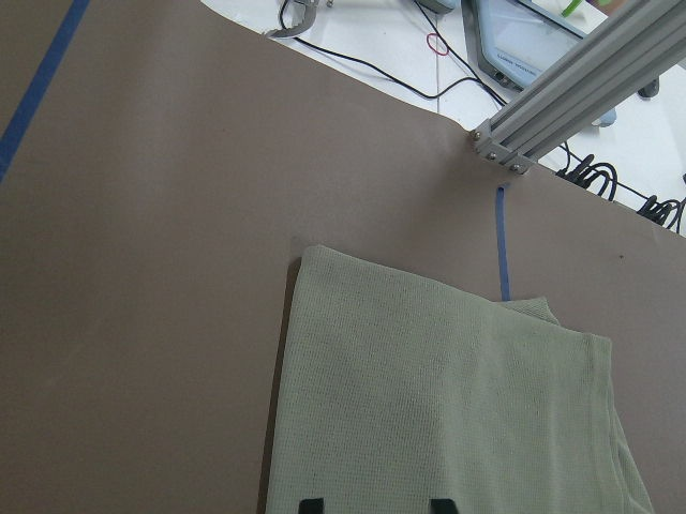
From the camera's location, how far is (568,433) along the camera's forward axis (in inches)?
16.70

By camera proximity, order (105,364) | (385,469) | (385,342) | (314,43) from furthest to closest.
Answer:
(314,43) → (385,342) → (385,469) → (105,364)

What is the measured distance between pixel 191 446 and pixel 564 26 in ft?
3.22

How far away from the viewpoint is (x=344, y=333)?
1.174ft

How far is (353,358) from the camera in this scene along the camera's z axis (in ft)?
1.16

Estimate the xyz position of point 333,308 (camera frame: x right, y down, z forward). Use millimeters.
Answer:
(-7, 36, 362)

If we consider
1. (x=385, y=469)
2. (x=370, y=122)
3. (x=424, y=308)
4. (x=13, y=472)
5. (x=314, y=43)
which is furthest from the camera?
(x=314, y=43)

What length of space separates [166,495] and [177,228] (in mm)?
161

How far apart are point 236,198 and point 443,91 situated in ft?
1.52

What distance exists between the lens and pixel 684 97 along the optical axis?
3.791ft

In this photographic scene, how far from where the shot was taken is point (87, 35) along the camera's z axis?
35.4cm

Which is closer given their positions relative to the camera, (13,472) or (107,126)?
(13,472)

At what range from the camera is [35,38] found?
33.5 centimetres

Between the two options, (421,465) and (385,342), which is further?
(385,342)

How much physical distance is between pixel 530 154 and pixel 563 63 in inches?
4.00

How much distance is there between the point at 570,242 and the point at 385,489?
34.6 centimetres

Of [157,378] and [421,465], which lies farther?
[421,465]

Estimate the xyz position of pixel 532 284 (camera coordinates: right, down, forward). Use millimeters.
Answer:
(181, 24, 480)

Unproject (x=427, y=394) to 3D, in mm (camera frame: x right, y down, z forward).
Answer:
(62, 100, 371)

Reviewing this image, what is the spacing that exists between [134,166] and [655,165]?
0.96m

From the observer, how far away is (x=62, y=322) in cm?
27.7

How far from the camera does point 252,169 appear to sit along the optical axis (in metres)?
0.38

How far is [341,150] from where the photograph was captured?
42.9 cm
